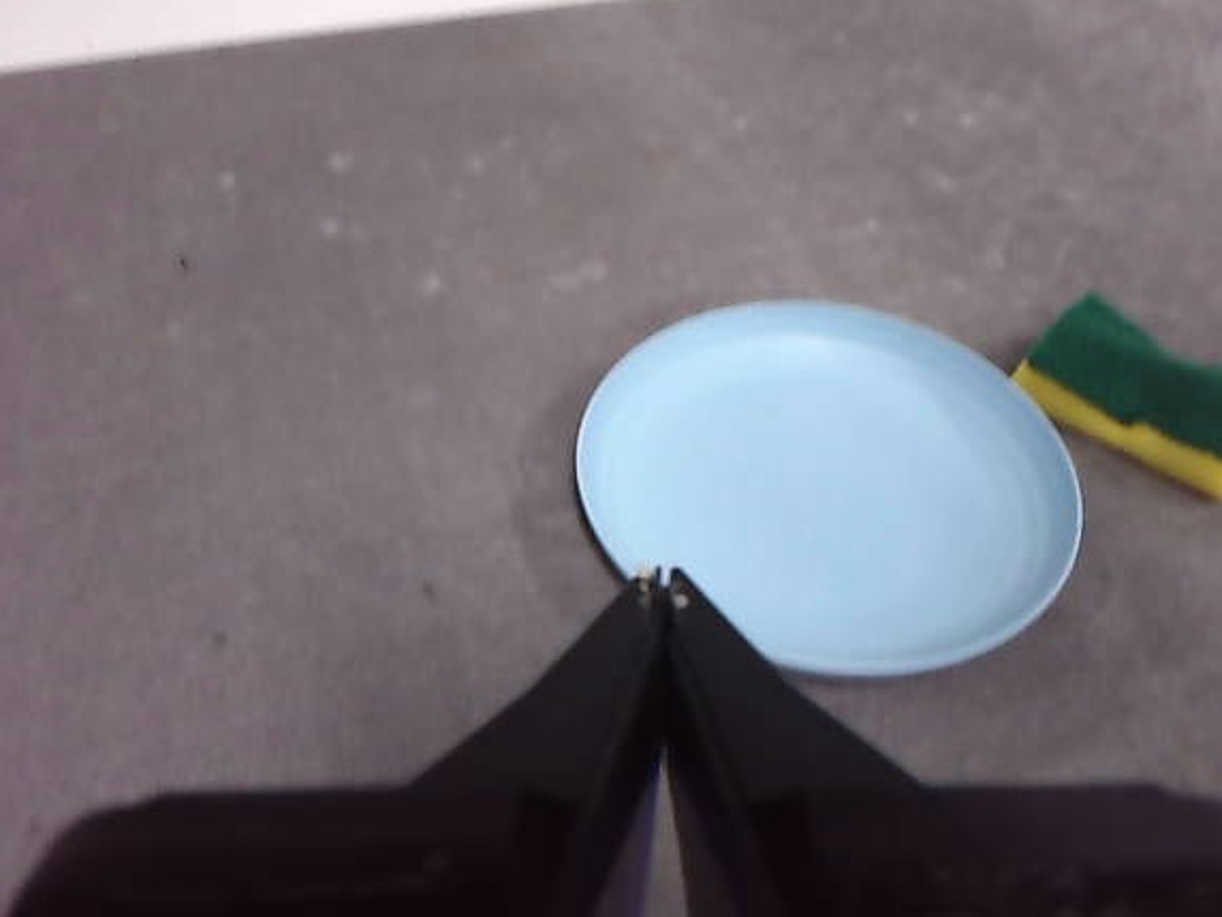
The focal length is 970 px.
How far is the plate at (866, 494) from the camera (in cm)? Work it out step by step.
Physical size ~ 20.0 cm
Edges: (620, 360), (1046, 604)
Size in the image = sqrt((1046 - 620)**2 + (604 - 360)**2) = 491 px
Depth = focal length * physical size / size in the image = 970 * 20.0 / 491 = 39.5 cm
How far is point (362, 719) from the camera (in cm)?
33.5
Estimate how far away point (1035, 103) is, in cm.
69.1
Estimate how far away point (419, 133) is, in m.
0.626
